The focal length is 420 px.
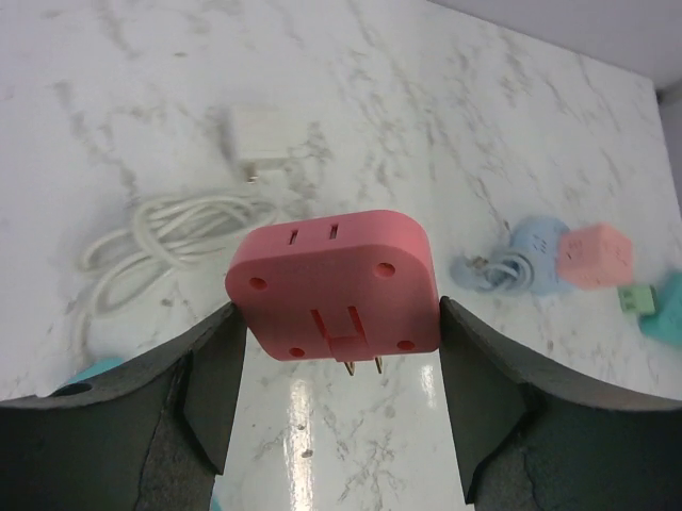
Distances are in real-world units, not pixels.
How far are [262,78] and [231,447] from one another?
371 millimetres

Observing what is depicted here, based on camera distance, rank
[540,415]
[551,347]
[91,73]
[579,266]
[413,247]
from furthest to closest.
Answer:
[551,347] > [579,266] > [91,73] > [413,247] > [540,415]

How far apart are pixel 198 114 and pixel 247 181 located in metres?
0.082

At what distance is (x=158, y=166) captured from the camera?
38.8 cm

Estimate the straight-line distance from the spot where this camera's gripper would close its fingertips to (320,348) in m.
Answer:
0.016

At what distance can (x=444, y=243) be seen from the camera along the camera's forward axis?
0.501 metres

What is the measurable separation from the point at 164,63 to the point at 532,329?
1.698ft

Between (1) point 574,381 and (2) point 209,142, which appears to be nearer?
(1) point 574,381

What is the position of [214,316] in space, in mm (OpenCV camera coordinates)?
(-40, 18, 125)

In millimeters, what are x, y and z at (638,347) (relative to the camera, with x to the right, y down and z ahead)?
(425, 132, 602)

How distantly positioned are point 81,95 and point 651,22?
79.1 centimetres

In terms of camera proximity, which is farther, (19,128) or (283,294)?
(19,128)

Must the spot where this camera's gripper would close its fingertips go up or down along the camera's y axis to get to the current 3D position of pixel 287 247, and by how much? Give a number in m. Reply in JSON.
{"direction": "up", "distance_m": 0.021}

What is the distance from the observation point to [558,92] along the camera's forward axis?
65.1 centimetres

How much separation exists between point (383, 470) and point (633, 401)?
0.404m

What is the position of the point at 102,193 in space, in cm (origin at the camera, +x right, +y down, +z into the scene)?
(-21.5, -5.6, 36.4)

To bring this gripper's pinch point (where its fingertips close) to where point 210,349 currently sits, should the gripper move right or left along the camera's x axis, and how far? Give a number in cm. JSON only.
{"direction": "left", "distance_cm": 3.3}

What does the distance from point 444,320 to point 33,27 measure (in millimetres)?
451

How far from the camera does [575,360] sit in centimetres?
54.8

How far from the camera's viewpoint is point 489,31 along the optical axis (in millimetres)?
615

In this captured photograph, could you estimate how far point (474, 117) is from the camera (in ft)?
1.854

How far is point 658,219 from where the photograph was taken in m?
0.688

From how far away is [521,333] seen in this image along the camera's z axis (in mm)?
521

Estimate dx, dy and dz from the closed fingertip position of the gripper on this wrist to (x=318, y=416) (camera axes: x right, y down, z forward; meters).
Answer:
(-0.026, 0.135, 0.250)

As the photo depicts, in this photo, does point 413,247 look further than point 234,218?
No

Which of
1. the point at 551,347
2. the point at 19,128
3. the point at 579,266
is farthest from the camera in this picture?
the point at 551,347

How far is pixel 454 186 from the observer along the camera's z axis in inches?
20.68
